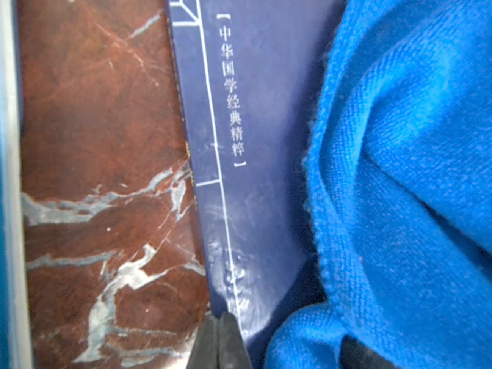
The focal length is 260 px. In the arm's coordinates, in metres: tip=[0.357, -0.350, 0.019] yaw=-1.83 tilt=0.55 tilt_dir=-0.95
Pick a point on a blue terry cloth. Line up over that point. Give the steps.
Blue terry cloth: pixel (447, 154)
Spot straight below the gripper: (210, 313)
Error right in the image ≈ 0.073 m
Error up in the image ≈ 0.060 m
Image right, in the arm's axes = (cos(yaw), sin(yaw)) = (cos(-1.83), sin(-1.83)) = (-0.256, -0.967)
Image up, in the arm's axes = (-sin(yaw), cos(yaw)) = (0.967, -0.256)
Move = error right × image right + error up × image up = 0.073 × (-0.256, -0.967) + 0.060 × (0.967, -0.256) = (0.039, -0.086) m
New position = tip + move = (0.357, -0.350) + (0.039, -0.086) = (0.396, -0.436) m
Distance to move = √(0.039² + (-0.086)²) = 0.094 m
Lined up before the move (within 0.02 m)? 0.094 ≥ 0.02, so no
